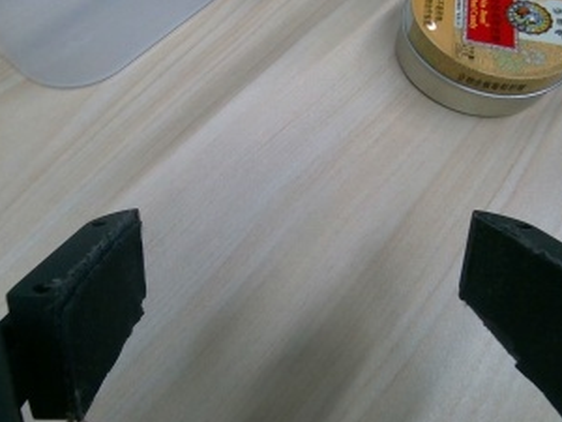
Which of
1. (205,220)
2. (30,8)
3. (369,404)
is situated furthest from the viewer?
(30,8)

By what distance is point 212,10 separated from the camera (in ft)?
0.615

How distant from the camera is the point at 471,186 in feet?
0.514

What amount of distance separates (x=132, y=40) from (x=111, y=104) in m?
0.035

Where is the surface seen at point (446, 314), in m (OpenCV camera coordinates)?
(0.055, 0.035, 0.138)

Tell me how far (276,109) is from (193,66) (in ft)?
0.138

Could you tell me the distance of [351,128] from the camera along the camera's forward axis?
16.4 centimetres

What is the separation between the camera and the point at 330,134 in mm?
163

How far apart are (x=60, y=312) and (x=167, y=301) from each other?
2.93 inches

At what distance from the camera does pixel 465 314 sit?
0.138 metres

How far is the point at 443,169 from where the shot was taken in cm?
15.9

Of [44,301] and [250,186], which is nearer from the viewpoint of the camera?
[44,301]

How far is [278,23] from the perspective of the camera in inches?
7.30

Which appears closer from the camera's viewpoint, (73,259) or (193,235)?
(73,259)

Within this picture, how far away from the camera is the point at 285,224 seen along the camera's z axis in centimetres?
14.7

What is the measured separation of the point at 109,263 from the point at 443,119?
5.64 inches

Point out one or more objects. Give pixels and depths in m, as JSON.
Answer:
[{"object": "box", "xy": [75, 29], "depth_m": 0.179}, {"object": "tin", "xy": [489, 38], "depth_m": 0.154}]

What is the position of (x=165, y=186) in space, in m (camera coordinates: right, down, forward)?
(-0.043, -0.009, 0.151)
